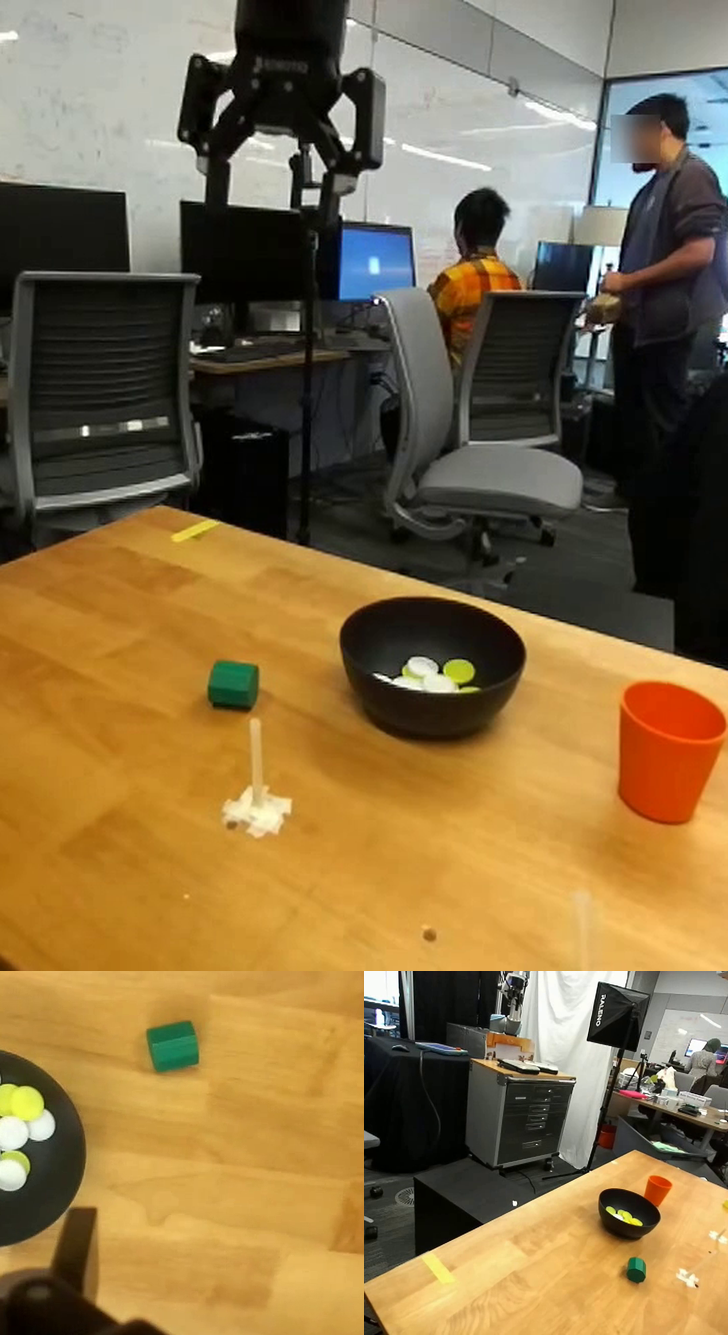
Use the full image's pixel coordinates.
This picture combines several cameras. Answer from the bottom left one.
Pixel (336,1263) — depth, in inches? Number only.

26

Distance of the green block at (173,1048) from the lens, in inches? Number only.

21

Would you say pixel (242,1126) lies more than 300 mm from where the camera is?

yes

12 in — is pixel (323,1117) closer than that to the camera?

no

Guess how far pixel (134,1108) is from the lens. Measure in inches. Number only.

23

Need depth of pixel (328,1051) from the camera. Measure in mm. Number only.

585

